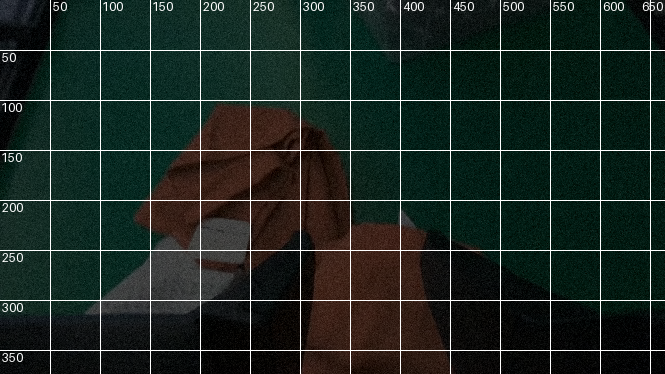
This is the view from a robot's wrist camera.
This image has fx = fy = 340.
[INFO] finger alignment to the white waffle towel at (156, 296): left 0.156 metres and down 0.118 metres
